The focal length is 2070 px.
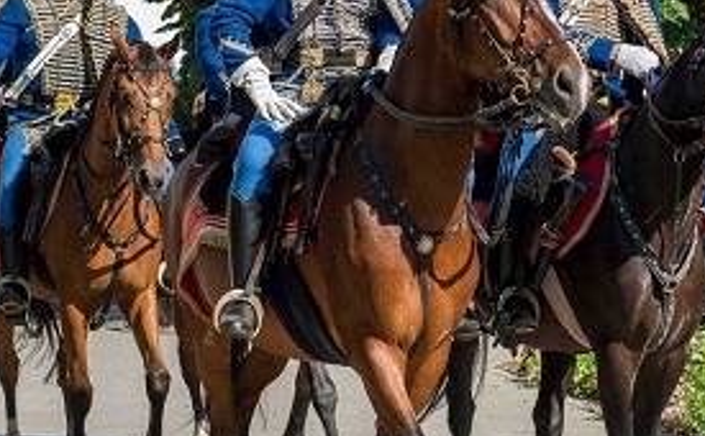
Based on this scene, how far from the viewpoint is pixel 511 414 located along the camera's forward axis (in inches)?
557

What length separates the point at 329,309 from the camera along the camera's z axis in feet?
26.5

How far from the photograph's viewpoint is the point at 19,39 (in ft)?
38.8

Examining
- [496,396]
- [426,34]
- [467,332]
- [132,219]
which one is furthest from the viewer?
[496,396]

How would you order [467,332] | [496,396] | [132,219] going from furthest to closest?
[496,396], [132,219], [467,332]

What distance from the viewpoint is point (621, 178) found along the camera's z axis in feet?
28.2

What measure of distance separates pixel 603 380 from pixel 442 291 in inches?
37.5

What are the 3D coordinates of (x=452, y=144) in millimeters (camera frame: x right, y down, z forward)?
(372, -272, 7718)

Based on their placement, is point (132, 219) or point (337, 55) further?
point (132, 219)

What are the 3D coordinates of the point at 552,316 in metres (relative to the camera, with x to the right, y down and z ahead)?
(0.86, 0.43, 8.99)

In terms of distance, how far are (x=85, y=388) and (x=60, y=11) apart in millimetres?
2241

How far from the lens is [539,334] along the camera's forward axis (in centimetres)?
914

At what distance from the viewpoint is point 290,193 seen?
835 centimetres

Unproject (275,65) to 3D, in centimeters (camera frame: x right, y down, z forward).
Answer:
(-33, -66, 898)

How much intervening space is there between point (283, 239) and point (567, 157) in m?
1.31

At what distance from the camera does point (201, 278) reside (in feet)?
30.2

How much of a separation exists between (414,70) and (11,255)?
14.6 feet

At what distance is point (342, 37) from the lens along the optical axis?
8903mm

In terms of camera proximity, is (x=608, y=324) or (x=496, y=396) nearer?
(x=608, y=324)

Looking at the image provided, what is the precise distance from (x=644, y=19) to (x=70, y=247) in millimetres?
3434

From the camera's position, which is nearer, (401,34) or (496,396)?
(401,34)

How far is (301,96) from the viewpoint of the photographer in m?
8.90

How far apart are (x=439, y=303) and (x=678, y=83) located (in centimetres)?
136
